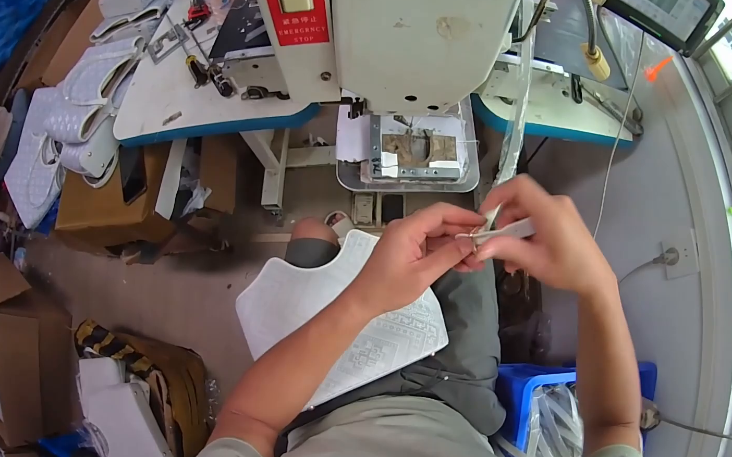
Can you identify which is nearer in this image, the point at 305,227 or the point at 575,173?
the point at 305,227

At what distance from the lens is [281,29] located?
0.564 feet

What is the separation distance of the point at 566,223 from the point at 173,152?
0.807 metres

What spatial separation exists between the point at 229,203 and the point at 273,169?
195 millimetres

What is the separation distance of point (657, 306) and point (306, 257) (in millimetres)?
714

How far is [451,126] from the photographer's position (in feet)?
1.243

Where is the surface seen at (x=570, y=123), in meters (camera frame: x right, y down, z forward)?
(0.396, -0.214, 0.521)

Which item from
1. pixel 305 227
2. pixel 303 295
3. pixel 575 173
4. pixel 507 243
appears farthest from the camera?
pixel 575 173

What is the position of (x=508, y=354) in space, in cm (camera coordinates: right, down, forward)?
(47.2, 42.7, 95.2)

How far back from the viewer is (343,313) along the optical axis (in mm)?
318

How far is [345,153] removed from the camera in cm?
36.7

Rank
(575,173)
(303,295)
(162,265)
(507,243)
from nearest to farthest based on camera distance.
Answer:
(507,243) < (303,295) < (575,173) < (162,265)

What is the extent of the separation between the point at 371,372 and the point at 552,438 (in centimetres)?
36.5

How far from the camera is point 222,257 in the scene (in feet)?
3.723

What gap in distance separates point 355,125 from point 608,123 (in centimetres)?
55.6

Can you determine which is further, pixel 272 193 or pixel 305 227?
pixel 272 193

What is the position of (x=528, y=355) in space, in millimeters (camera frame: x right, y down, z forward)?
(540, 432, 931)

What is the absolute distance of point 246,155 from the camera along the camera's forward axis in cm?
105.6

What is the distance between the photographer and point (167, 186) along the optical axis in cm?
66.8

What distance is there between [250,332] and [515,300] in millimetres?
984

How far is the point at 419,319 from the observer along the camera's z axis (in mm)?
509

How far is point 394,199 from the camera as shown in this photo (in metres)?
1.217
